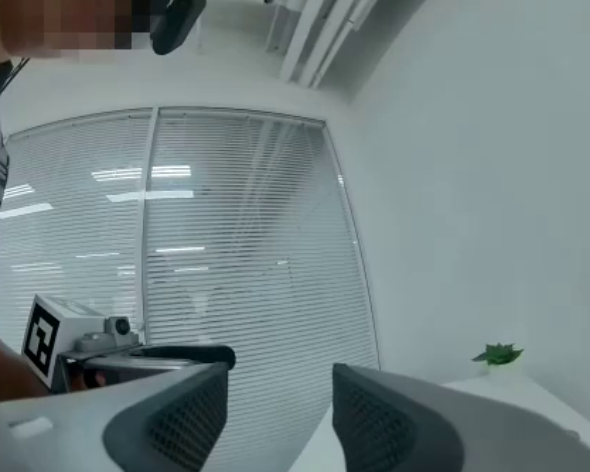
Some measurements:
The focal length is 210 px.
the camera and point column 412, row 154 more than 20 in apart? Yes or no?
yes

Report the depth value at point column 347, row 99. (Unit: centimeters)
159.1 cm

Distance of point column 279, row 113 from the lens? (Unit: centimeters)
129.5 cm

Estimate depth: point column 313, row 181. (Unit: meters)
1.214 m

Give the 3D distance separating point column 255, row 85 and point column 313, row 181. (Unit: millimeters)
829 mm

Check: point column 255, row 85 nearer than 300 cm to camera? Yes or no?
yes

